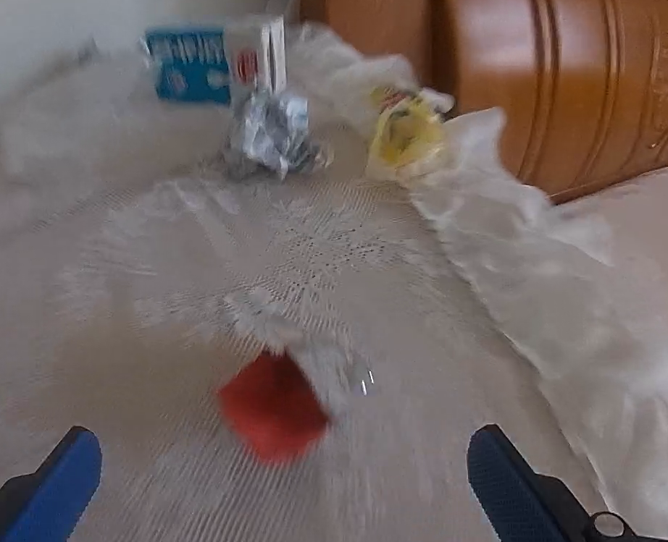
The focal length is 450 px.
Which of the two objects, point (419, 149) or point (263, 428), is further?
point (419, 149)

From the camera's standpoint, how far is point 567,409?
0.563ft

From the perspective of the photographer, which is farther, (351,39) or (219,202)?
(351,39)

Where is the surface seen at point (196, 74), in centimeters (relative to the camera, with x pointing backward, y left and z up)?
(-31.8, 10.4, 15.7)

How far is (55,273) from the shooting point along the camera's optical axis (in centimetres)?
21.6

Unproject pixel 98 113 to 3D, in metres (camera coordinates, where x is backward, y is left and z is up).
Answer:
(-0.266, 0.159, 0.113)

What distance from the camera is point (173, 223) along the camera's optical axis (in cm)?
24.2

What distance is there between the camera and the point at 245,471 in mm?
156

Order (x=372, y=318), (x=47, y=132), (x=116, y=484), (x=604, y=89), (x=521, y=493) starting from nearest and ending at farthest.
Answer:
(x=521, y=493) → (x=116, y=484) → (x=372, y=318) → (x=47, y=132) → (x=604, y=89)

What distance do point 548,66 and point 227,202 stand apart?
515mm

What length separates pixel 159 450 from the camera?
159 mm

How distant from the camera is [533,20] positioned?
482 mm

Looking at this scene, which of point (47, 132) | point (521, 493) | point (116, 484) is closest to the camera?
point (521, 493)

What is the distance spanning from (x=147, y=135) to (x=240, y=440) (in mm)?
243

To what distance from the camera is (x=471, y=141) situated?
0.902 ft

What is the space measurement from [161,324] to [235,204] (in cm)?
8.8

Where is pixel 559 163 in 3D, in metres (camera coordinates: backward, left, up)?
(-0.660, -0.376, 0.182)

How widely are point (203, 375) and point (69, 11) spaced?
0.46 m

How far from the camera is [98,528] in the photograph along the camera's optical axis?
0.13 metres

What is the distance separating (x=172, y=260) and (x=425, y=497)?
16.8 cm

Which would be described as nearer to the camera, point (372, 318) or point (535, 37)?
point (372, 318)

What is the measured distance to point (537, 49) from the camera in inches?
19.84

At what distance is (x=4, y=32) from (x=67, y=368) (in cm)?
43.5
